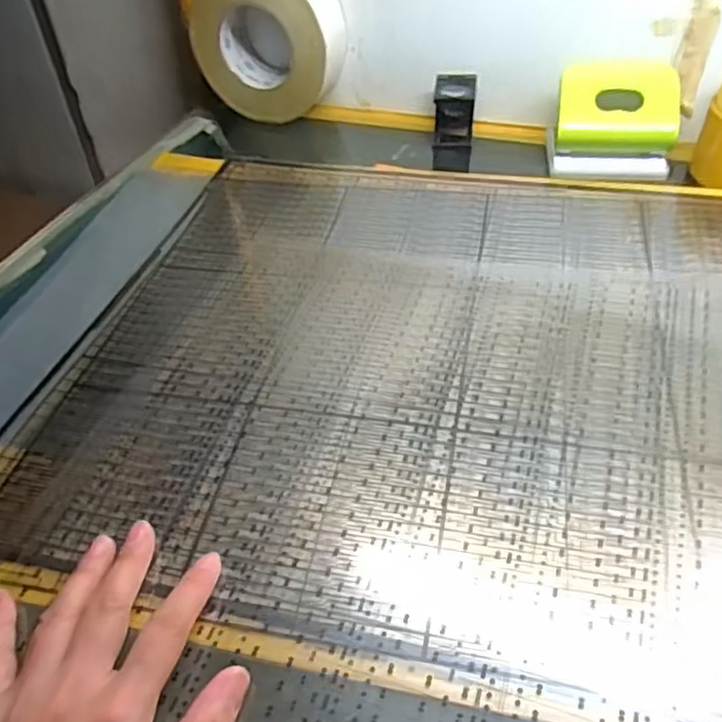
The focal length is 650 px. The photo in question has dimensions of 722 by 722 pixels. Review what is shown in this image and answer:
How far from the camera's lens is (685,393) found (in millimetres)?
372

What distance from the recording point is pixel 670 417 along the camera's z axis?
14.25 inches

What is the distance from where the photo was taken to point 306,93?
675 mm

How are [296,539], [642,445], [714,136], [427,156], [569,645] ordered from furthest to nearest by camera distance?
[427,156]
[714,136]
[642,445]
[296,539]
[569,645]

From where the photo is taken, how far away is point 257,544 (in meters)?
0.32

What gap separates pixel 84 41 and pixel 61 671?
843 millimetres

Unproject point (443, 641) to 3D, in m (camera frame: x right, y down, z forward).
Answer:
(0.036, 0.125, 0.278)

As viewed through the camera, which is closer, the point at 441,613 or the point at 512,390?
the point at 441,613

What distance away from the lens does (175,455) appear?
365 millimetres

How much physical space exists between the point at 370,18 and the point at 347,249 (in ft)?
0.97

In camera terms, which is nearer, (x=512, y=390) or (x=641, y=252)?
(x=512, y=390)

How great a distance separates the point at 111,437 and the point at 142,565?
3.86 inches

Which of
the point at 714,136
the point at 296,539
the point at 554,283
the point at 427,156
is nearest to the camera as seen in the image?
the point at 296,539

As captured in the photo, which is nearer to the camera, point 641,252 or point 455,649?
point 455,649

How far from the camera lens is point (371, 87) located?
0.71 m

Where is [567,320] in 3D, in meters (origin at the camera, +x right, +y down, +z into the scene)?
(0.135, -0.026, 0.429)

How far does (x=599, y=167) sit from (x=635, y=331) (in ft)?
0.81

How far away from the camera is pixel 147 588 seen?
0.31 m

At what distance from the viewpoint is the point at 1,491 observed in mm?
354

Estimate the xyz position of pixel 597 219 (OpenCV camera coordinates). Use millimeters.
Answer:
(190, -113, 536)

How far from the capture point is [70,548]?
12.86 inches

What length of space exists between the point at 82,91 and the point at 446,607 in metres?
0.89

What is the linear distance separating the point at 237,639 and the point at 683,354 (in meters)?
0.30
